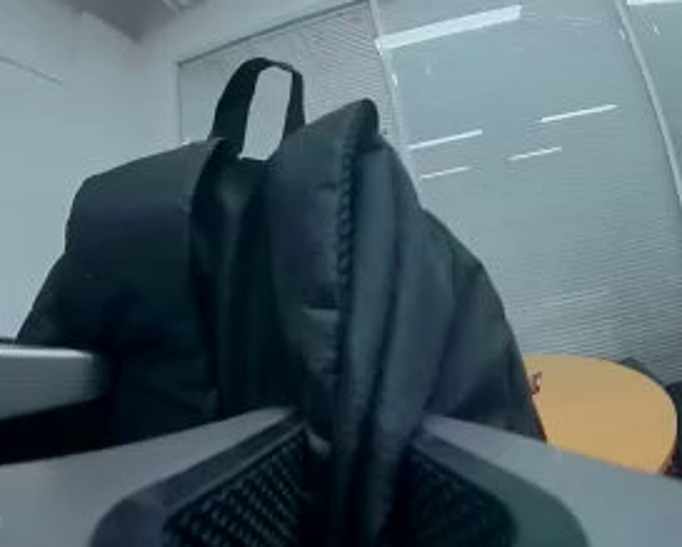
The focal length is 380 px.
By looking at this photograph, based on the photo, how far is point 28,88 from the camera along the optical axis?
4.003 ft

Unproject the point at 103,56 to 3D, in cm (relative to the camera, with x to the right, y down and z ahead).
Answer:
(-125.4, -110.3, 158.7)

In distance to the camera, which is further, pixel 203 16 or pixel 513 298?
pixel 203 16

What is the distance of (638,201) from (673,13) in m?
0.94

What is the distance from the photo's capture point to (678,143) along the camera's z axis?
1190mm

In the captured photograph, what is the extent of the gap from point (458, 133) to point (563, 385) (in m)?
1.03

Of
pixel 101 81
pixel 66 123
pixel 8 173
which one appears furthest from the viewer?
pixel 101 81

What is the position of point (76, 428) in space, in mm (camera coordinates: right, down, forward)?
(-122, 75, 152)

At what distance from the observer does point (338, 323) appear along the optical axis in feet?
0.35

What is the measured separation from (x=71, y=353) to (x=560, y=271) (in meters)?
1.57

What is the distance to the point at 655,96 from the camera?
119.9cm

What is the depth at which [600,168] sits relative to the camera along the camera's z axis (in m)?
1.30

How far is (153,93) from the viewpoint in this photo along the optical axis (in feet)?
5.87

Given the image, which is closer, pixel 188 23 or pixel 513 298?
pixel 513 298

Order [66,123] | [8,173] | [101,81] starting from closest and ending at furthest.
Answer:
[8,173], [66,123], [101,81]

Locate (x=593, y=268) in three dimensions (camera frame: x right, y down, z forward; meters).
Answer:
(0.995, 0.000, 1.333)

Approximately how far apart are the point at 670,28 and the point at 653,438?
1.75m

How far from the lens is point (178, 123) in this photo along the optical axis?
5.761 feet

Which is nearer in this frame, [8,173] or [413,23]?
[8,173]

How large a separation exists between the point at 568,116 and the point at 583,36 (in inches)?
15.57

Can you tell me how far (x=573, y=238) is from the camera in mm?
1348

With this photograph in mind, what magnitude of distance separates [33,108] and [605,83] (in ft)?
7.98

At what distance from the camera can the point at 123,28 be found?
170.2 cm
